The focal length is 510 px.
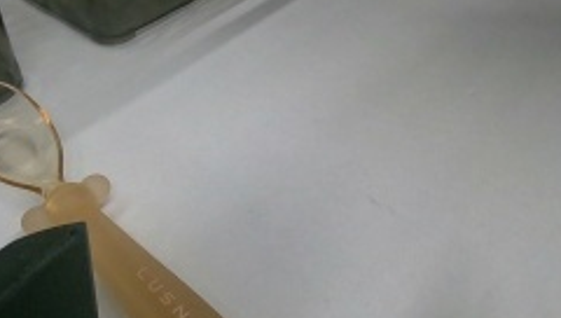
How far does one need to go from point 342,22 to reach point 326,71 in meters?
0.042

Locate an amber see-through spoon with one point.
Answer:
(139, 286)

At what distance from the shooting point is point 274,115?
0.658 ft

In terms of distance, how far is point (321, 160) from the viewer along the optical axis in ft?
0.610

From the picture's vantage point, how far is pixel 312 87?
0.215 meters

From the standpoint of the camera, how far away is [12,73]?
191mm

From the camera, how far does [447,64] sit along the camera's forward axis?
0.771ft

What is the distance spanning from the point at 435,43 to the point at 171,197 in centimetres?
15.1

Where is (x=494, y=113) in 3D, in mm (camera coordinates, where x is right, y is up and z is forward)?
(90, 19, 214)

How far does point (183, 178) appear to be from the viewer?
0.175m

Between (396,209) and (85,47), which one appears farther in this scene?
(85,47)

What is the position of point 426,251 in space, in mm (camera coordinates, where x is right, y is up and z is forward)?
(48, -30, 161)

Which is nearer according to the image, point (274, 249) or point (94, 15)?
point (274, 249)

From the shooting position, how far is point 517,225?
172 mm

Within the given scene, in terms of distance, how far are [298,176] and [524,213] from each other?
8.1 cm

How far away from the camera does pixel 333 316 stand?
0.143m

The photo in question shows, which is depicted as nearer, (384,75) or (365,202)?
(365,202)

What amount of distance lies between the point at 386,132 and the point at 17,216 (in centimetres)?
13.3
